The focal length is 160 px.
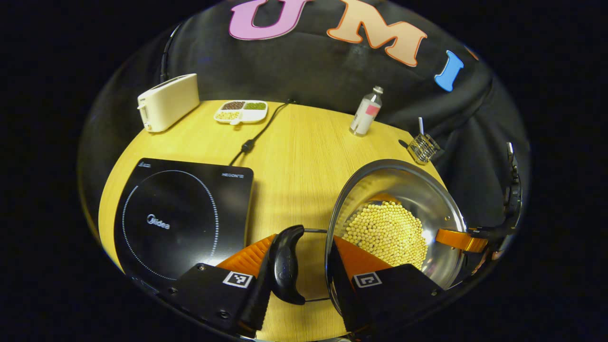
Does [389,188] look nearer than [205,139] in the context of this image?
Yes

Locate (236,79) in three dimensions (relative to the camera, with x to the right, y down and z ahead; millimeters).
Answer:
(-261, -415, 438)

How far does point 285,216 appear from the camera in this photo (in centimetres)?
24.2

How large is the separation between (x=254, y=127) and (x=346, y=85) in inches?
14.71

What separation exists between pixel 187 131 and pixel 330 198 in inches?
17.01

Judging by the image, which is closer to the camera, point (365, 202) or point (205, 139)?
point (365, 202)

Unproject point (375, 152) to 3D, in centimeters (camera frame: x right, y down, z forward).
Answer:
(21.6, -7.1, 42.3)

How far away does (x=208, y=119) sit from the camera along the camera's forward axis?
1.231 feet

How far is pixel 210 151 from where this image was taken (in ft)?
0.974

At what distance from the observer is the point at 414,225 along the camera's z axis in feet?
0.660

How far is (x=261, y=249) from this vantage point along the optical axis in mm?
111

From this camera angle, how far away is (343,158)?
1.222 feet

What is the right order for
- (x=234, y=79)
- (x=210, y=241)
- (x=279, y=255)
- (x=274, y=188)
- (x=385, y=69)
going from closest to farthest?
(x=279, y=255) → (x=210, y=241) → (x=274, y=188) → (x=385, y=69) → (x=234, y=79)

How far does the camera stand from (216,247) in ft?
0.446

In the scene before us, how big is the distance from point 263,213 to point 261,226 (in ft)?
0.090

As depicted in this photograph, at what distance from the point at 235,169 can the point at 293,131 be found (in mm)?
239

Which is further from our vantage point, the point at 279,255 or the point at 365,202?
the point at 365,202

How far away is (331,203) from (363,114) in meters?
0.316

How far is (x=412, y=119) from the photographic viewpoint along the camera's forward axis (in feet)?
1.728

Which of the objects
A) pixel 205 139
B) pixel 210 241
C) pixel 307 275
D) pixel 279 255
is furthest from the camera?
pixel 205 139

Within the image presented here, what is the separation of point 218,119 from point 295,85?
312 millimetres

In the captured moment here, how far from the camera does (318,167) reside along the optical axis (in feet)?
1.093

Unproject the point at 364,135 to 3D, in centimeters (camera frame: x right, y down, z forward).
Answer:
(19.9, -14.4, 46.2)
